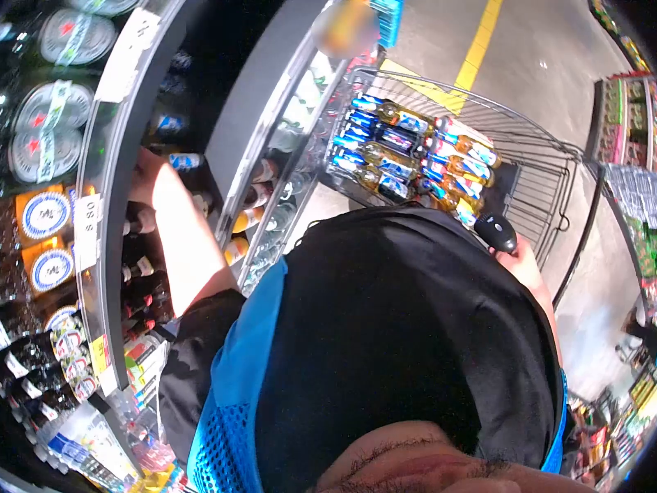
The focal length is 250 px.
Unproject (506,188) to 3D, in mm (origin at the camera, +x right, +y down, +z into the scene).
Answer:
(611, -198, 690)

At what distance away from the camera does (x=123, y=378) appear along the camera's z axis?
1.051ft

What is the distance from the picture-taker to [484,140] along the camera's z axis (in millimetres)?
743

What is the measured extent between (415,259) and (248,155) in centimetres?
41.4

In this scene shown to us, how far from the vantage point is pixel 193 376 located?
18.0 cm

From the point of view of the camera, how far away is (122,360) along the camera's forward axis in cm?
30.5

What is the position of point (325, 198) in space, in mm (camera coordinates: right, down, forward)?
(-18, -269, 1393)

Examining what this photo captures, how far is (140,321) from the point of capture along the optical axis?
0.46 metres

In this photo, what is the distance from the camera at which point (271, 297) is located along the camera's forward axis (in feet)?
0.84

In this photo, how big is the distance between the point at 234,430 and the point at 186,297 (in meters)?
0.27

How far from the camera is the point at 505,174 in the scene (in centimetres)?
69.5

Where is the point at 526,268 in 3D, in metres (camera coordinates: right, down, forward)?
(0.364, 0.038, 0.354)

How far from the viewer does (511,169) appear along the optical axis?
2.211 ft

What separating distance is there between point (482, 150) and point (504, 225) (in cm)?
47.6

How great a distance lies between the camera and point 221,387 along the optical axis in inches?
6.84

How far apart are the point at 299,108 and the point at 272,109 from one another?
302mm
